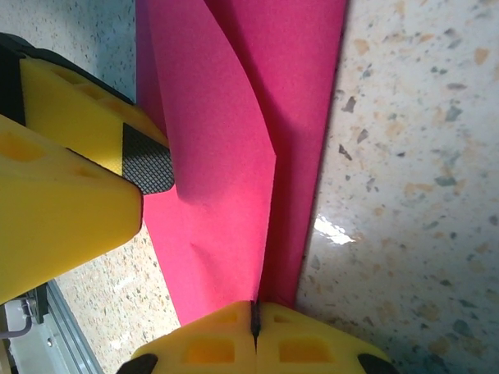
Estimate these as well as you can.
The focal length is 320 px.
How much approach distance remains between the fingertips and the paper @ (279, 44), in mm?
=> 14
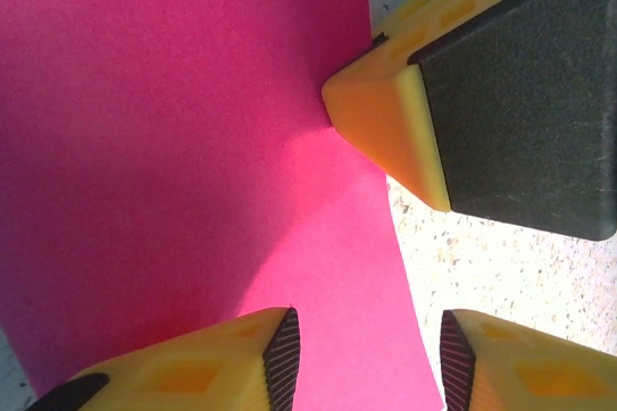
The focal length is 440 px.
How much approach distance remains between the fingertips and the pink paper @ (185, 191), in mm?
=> 15
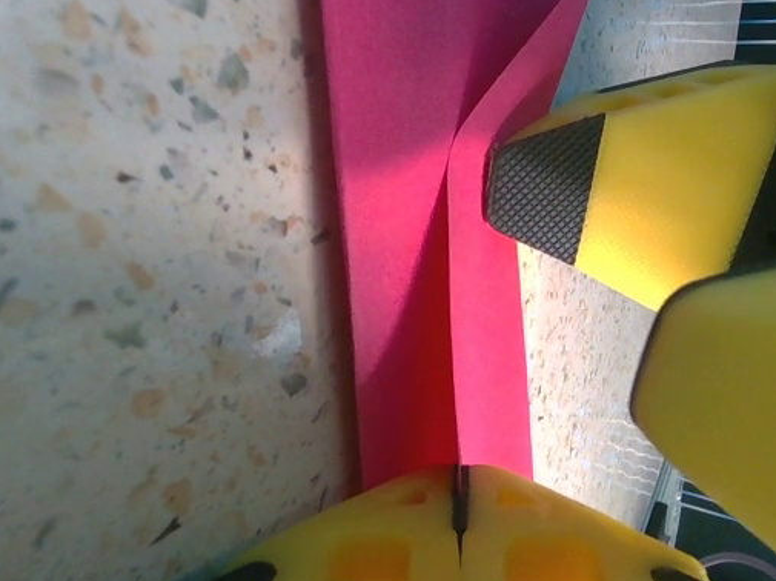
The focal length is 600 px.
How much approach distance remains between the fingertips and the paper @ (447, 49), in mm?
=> 25
